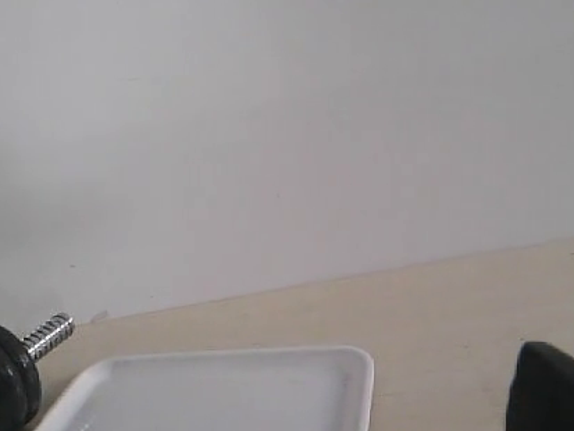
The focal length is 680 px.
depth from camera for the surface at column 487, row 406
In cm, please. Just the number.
48.5
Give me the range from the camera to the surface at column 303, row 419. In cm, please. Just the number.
50.6
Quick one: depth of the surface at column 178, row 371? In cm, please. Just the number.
59.9
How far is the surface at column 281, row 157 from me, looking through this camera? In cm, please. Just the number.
66.2
